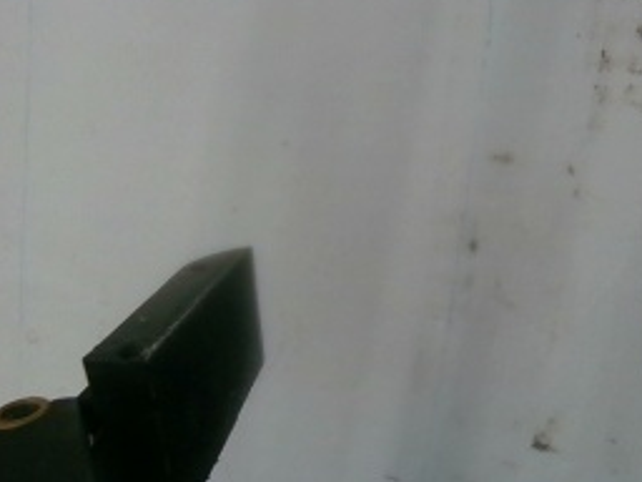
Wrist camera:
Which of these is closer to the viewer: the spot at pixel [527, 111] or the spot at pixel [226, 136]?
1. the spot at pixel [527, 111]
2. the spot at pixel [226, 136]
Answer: 1.
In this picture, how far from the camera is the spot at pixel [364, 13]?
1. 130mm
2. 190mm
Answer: 2.
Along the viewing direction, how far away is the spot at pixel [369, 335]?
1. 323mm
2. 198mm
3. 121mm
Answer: 2.
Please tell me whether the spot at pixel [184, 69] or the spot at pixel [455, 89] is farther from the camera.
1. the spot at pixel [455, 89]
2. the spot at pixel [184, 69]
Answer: 2.
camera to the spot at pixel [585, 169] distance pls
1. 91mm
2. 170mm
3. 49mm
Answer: 2.
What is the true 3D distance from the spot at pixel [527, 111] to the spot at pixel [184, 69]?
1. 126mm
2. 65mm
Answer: 1.
